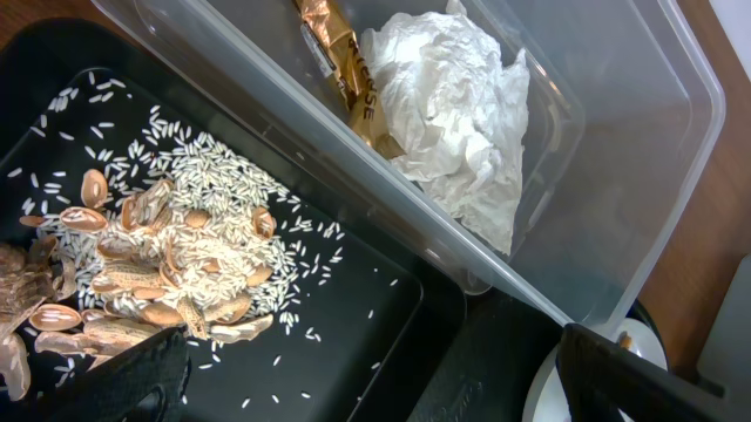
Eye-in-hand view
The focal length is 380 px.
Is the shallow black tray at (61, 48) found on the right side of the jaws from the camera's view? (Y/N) N
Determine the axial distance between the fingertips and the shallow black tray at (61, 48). I'd say 0.118 m.
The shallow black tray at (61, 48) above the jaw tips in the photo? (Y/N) Y.
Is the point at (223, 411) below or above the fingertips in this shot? The point at (223, 411) appears below the fingertips in the shot.
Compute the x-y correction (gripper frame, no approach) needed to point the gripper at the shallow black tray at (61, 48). Go 0.144 m to the left and 0.063 m up.
